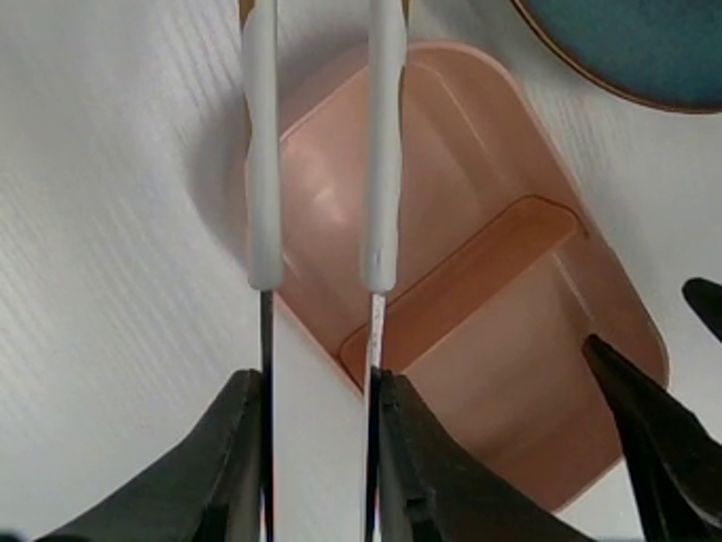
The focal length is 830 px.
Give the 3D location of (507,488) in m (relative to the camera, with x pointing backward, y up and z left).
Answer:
(-0.093, -0.024, -0.016)

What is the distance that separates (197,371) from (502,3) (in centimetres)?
17.2

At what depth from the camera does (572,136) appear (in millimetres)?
322

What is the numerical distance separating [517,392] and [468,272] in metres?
0.070

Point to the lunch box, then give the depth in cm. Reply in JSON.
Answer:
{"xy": [483, 297], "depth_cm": 29.7}

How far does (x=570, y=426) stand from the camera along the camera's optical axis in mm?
348

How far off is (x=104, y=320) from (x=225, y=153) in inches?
2.81

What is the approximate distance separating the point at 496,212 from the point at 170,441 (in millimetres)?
151

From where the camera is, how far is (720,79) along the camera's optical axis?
0.306 metres

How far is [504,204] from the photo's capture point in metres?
0.318

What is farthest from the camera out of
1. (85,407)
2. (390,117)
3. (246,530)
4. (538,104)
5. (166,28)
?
(538,104)

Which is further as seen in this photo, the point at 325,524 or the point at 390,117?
the point at 325,524

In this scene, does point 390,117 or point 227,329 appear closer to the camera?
point 390,117

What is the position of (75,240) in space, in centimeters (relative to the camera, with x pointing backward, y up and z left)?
(-27.1, 1.0, 9.5)

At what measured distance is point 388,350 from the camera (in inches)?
11.84

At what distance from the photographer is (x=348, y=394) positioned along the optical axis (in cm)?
32.5

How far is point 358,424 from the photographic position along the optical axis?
13.00 inches

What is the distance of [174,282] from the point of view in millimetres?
287
